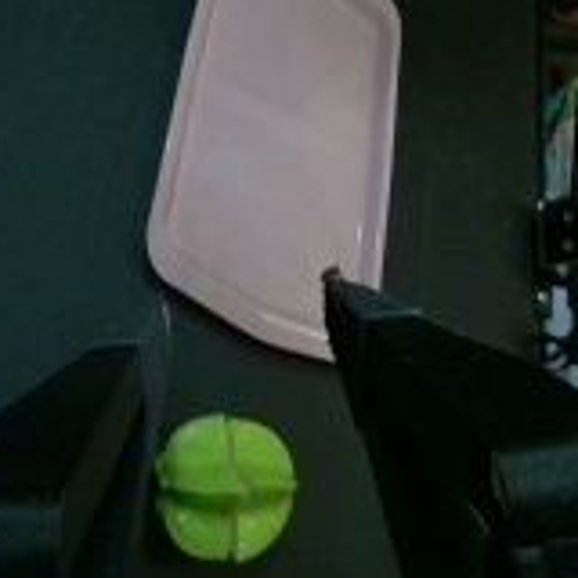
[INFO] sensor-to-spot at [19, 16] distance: 283 mm
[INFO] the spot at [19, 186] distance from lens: 269 mm
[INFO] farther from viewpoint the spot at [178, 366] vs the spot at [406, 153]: the spot at [406, 153]
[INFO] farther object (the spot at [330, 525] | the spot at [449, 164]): the spot at [449, 164]
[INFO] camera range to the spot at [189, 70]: 324 mm
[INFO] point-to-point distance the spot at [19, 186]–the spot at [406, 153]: 250 mm
